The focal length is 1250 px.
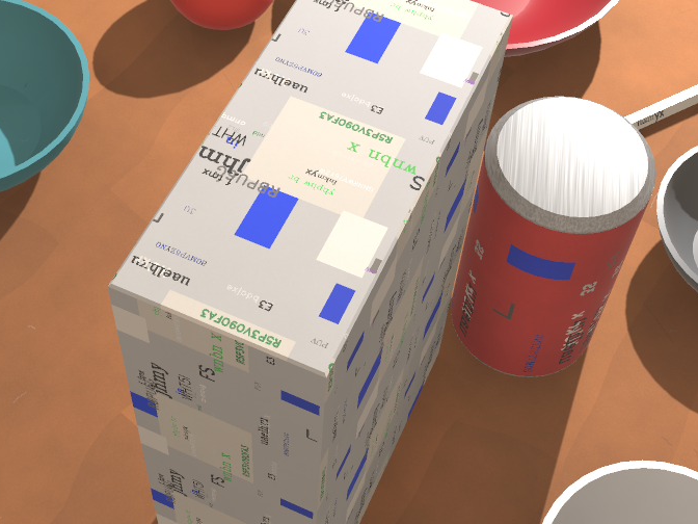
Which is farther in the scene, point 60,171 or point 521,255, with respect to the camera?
point 60,171

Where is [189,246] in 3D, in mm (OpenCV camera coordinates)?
(-43, -4, 335)

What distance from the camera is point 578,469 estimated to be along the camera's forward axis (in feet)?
1.777

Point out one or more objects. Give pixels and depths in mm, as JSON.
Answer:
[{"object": "can", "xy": [548, 232], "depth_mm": 468}]

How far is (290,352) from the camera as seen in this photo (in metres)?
0.319

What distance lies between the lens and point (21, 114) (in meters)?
0.628

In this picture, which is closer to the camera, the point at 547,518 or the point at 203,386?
the point at 203,386

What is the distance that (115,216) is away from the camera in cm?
60.2

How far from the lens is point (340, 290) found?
33.0 centimetres

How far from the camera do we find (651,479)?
466mm

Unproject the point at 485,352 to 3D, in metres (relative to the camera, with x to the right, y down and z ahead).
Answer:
(0.060, 0.040, 0.555)

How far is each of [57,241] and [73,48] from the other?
0.097m

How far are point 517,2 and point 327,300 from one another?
1.321ft

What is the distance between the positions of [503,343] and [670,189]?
0.400 feet

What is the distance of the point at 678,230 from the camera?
60.1 cm

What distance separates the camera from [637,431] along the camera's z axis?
55.3 centimetres

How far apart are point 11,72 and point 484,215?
0.279 m

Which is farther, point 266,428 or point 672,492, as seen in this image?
point 672,492
